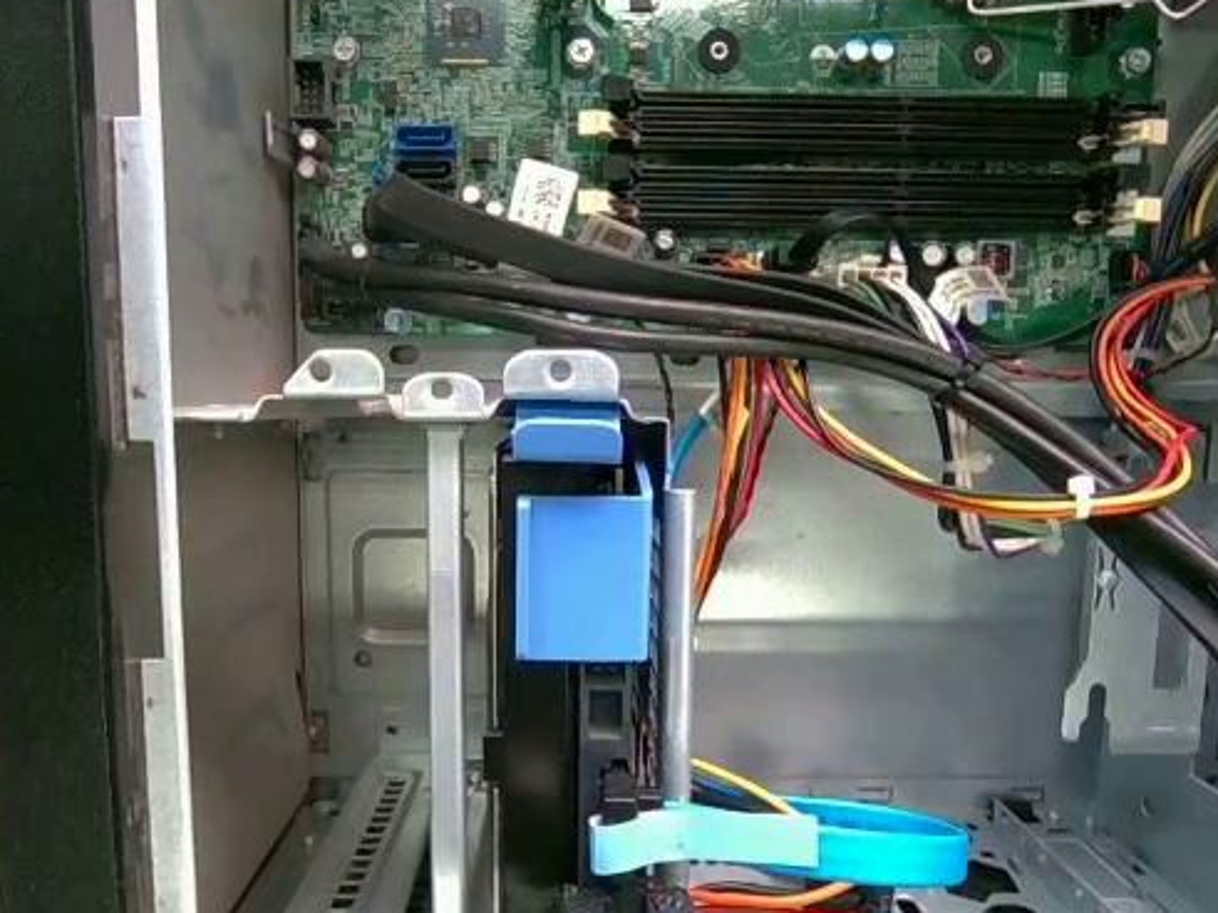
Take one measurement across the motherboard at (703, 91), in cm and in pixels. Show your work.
Real size ≈ 23.9 cm
Opposite edges: (294, 33), (1143, 154)
Size in pixels = √((1143 - 294)² + (154 - 33)²) = 858 px
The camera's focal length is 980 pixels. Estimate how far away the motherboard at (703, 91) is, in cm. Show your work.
Depth = focal length × real size / size in pixels = 980 × 23.9 / 858 = 27.3 cm
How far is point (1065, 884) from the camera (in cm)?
26.4
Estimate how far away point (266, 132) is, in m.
0.26
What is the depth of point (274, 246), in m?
0.27
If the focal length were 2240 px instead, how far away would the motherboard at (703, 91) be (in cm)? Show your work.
Depth = focal length × real size / size in pixels = 2240 × 23.9 / 858 = 62.4 cm
